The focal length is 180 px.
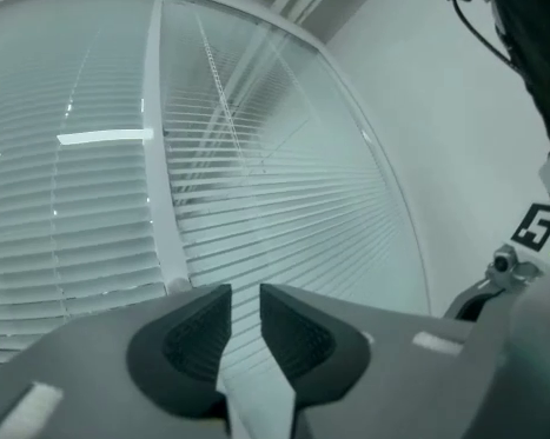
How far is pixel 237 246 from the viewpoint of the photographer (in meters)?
0.273

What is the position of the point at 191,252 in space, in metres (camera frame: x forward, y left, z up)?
(0.224, 0.112, -0.047)

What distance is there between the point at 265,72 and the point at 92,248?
64.9cm

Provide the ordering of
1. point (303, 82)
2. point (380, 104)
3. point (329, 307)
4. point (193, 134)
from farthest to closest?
point (380, 104), point (303, 82), point (193, 134), point (329, 307)

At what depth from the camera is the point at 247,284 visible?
0.865 ft

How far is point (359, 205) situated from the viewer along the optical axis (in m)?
0.547

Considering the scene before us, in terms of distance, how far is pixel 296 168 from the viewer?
1.366ft

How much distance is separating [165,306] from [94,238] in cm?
17.2

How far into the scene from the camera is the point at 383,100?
89.1 cm

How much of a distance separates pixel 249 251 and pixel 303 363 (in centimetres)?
21.1

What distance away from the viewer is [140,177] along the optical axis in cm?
19.7

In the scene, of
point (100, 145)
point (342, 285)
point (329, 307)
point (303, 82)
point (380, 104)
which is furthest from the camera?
point (380, 104)

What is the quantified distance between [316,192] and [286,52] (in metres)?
0.733

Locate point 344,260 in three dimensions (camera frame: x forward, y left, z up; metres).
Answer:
(0.426, -0.169, -0.101)

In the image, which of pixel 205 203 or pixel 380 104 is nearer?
pixel 205 203

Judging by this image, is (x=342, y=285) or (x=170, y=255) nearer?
(x=170, y=255)

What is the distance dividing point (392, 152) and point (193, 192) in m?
1.066

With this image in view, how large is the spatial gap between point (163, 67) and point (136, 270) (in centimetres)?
41.6

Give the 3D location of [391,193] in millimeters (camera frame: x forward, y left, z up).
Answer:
(767, -547, 110)

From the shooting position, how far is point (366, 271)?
468 millimetres

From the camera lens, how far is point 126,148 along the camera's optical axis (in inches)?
7.44

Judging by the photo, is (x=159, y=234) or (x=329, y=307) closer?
(x=329, y=307)

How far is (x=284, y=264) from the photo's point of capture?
0.318m
